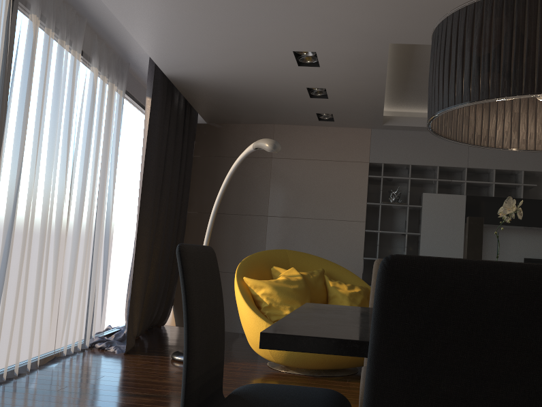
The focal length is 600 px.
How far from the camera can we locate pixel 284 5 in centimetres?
377

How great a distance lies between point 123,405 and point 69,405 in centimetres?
30

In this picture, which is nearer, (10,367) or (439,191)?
(10,367)

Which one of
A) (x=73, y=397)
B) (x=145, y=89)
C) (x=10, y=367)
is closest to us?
(x=73, y=397)

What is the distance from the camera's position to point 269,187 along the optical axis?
7.13 m

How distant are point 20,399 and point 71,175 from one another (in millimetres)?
1851

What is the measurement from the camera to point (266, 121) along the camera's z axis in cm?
711

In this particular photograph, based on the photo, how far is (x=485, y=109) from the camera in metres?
1.74

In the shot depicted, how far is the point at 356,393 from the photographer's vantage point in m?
4.25

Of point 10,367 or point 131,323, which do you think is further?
point 131,323

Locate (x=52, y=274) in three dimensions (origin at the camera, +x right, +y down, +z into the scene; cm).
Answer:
(-162, 53, 461)

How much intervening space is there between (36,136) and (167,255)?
106 inches

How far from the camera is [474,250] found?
3.65 metres

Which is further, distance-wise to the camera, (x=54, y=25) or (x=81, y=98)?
(x=81, y=98)

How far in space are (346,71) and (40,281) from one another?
9.37 ft

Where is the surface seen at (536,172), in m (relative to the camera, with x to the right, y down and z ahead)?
(3.05, -0.36, 6.69)

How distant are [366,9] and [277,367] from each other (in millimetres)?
2939

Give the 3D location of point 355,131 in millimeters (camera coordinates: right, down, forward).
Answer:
(1004, -844, 7027)

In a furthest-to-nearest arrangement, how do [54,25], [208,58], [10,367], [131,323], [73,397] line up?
[131,323]
[208,58]
[54,25]
[10,367]
[73,397]

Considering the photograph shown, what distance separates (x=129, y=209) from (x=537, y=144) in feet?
16.9

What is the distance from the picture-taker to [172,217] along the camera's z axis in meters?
6.64

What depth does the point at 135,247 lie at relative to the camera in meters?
5.38

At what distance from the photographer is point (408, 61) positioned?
5131 mm
